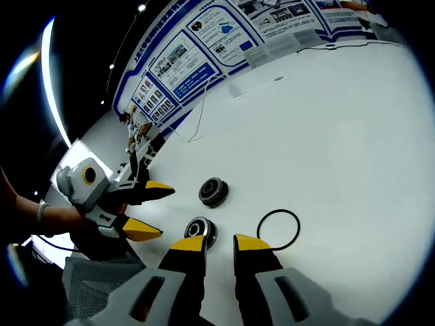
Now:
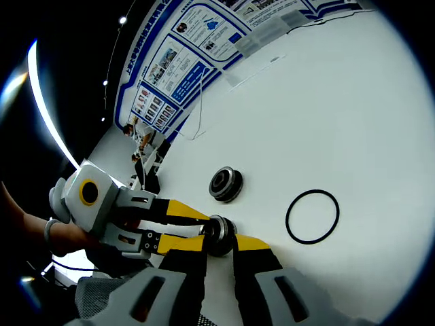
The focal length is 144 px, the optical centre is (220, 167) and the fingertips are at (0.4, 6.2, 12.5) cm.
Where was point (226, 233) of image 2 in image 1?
[209, 233]
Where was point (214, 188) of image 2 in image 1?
[203, 194]
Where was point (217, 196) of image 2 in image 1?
[205, 201]
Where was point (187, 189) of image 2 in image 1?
[177, 189]
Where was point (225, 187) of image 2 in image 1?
[212, 194]
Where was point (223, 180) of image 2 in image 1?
[212, 188]
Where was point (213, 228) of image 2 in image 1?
[198, 228]
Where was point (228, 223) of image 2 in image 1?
[211, 224]
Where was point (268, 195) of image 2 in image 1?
[247, 206]
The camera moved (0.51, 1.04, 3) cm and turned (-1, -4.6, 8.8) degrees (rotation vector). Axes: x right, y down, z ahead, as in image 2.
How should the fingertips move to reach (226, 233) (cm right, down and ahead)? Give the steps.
Match in image 1: (209, 233)
Lens distortion: small
Without the rotation = (209, 233) rotated by (1, 4.6, -8.8) degrees = (231, 230)
Parallax in x = 231 - 226 = 5 px, too small to triangulate
Estimated depth ≈ 12.5 cm
Right of the camera ≈ 0.6 cm
Down from the camera ≈ 6.2 cm
Offset = (right, down, depth) - fingertips = (0.6, 6.2, 12.5) - (0.4, 6.2, 12.5) = (0.2, 0.0, 0.0) cm
If I closed now, would that point be between the fingertips? yes
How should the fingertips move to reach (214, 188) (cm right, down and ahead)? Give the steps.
Match in image 1: (203, 194)
Lens distortion: small
Without the rotation = (203, 194) rotated by (1, 4.6, -8.8) degrees = (219, 193)
Parallax in x = 219 - 214 = 5 px, too small to triangulate
Estimated depth ≈ 17.1 cm
Right of the camera = (x - centre x) × depth / focal length = (214 - 220) × 17.1 / 144 = -0.7 cm
Down from the camera = (y - centre y) × depth / focal length = (188 - 167) × 17.1 / 144 = 2.5 cm
Offset = (right, down, depth) - fingertips = (-0.7, 2.5, 17.1) - (0.4, 6.2, 12.5) = (-1.1, -3.7, 4.6) cm
If I closed now, would that point be between the fingertips? no
